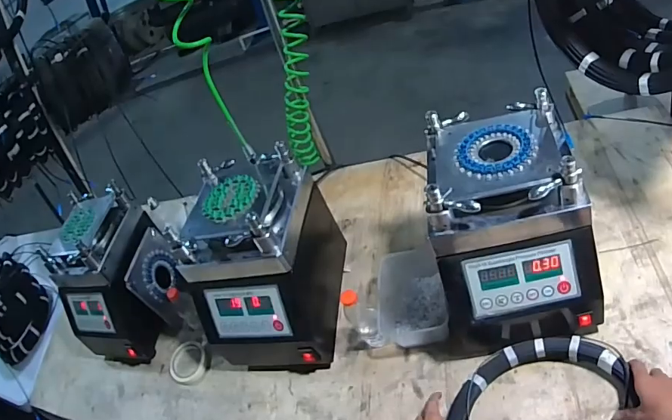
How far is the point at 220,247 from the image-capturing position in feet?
2.437

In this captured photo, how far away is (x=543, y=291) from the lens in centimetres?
59.1

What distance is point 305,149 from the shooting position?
120.7 centimetres

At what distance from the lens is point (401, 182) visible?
1.088 metres

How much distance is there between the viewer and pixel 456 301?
2.104 feet

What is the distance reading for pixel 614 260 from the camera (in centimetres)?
70.2

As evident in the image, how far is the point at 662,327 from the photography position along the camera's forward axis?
57.2 cm

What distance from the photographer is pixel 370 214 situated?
1.052 m

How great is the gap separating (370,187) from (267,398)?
554 millimetres

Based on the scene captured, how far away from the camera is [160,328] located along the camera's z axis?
3.477ft

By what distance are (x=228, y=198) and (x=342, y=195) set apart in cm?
41.4

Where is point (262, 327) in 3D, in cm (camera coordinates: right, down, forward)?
(-13.5, 19.4, 76.6)

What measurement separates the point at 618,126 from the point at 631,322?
0.523 metres

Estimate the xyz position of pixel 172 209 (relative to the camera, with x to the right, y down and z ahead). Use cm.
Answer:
(-43.0, 1.2, 115.2)

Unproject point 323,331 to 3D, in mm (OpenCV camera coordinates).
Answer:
(-34, 216, 825)
